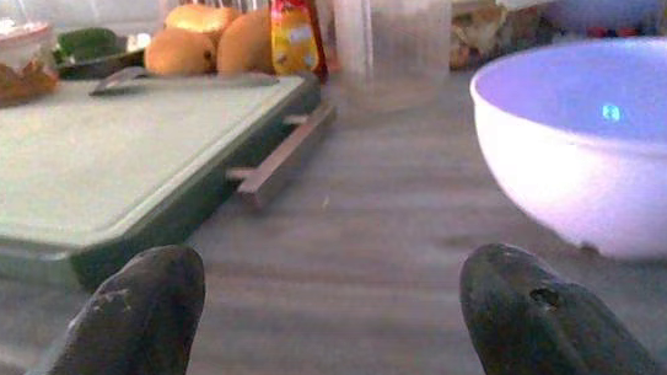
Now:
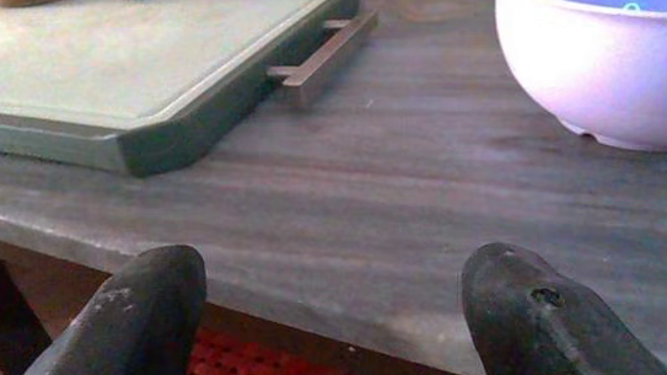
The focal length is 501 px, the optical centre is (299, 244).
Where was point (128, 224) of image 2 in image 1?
hidden
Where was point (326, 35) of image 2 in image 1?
[284, 132]
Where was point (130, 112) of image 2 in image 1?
[86, 225]
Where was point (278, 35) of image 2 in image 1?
[237, 135]
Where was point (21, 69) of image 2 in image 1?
out of view
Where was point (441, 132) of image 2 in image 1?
[393, 233]
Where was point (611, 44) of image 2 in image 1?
[537, 162]
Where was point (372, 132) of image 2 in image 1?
[326, 235]
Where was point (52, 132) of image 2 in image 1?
[5, 251]
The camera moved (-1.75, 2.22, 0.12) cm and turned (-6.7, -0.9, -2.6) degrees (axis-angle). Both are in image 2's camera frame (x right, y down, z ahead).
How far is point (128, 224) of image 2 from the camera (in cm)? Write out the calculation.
Same point in image 1: hidden, so can't triangulate
Estimated depth ≈ 20.6 cm
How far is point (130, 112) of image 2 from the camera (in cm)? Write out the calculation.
Same point in image 1: (86, 225)
Lens distortion: small
With the camera's turn undone = (86, 225) rotated by (6.7, 0.9, 2.6) degrees = (95, 157)
Disparity in y = 157 − 112 = 45 px
Pixels from centre = 157 − 244 = -87 px
Depth = (focal length × move down − pixels from centre × move ahead) ÷ disparity = (501 × 2.22 − (-87) × 0.12) ÷ 45 = (1112.22 − (-10.44)) ÷ 45 = 1122.66 ÷ 45 = 24.9 cm
